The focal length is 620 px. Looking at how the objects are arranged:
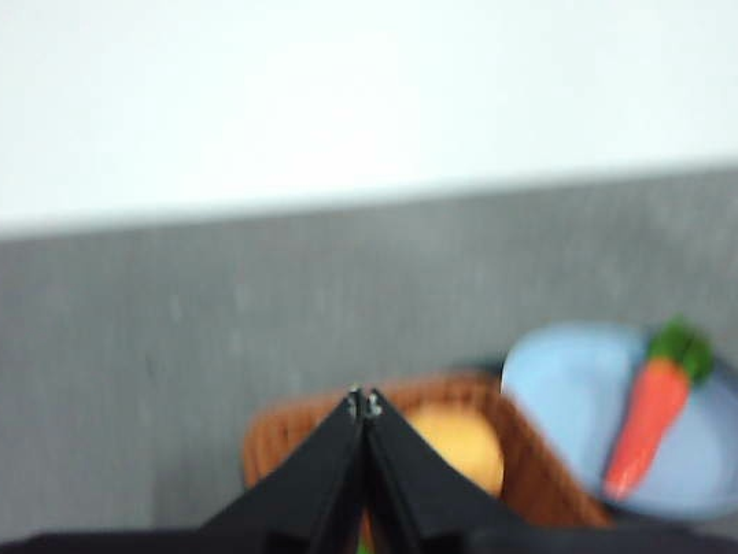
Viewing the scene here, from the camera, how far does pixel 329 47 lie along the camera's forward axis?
755 millimetres

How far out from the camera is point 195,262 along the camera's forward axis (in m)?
0.708

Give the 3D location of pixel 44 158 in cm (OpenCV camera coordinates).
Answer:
(-36.6, -13.4, 70.6)

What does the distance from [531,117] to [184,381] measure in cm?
62.1

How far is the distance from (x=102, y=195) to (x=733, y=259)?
78.6cm

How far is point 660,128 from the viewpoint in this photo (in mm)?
989

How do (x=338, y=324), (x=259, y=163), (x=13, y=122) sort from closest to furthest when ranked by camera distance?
(x=338, y=324), (x=13, y=122), (x=259, y=163)

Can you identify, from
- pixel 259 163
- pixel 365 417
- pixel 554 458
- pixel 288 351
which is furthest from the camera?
pixel 259 163

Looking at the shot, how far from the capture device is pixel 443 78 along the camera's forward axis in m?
0.823

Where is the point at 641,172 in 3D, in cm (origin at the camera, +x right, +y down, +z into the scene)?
(44.6, -17.2, 103.1)

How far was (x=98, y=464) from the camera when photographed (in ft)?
1.484

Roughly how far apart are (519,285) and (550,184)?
1.061 feet

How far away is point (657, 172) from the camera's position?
104.3cm

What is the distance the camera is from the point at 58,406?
0.498m

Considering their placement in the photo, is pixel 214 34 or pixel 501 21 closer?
pixel 214 34

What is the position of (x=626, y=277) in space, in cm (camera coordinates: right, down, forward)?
(30.4, 0.1, 74.2)

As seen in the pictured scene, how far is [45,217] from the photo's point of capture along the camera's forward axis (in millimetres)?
741

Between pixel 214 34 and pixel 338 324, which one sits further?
pixel 214 34

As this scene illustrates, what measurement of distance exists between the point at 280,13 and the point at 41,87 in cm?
27.2

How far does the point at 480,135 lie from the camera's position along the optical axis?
2.902ft

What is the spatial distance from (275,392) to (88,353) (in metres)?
0.177

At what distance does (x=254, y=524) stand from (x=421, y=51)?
788 mm

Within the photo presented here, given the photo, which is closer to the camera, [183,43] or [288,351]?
[288,351]
